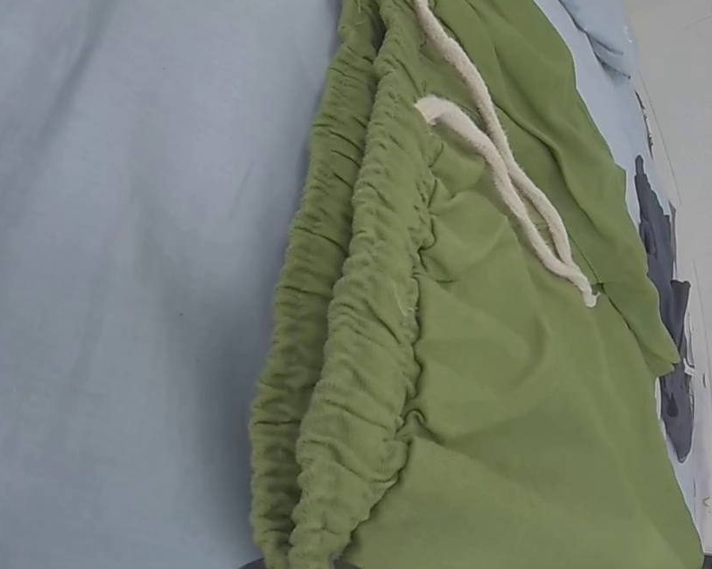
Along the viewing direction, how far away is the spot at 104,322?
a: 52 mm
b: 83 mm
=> b
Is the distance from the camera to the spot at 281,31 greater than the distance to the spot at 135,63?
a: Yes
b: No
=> a
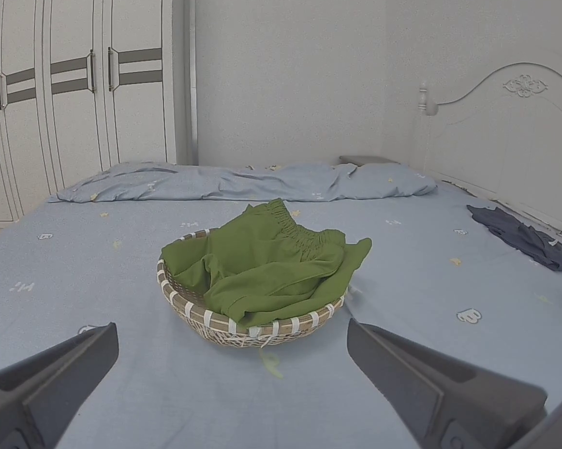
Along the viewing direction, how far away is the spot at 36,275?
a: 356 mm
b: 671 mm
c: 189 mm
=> a
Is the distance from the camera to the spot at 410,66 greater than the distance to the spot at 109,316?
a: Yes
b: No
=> a
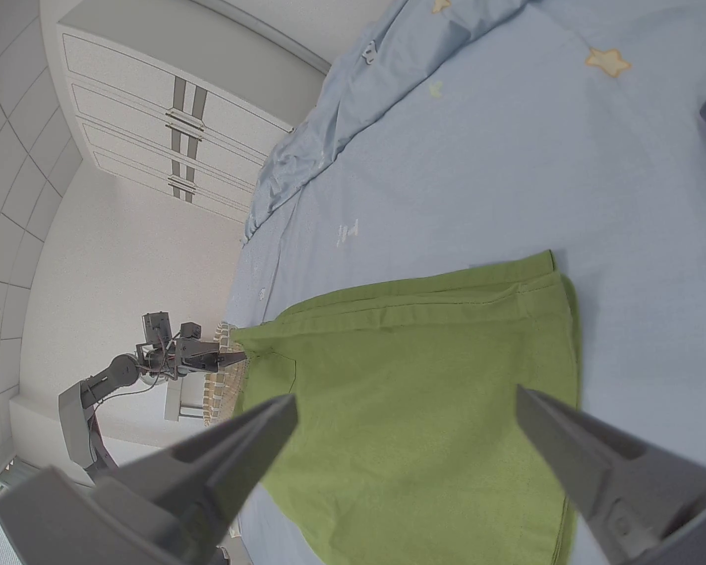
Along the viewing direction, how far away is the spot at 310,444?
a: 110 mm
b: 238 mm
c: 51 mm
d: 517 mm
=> b
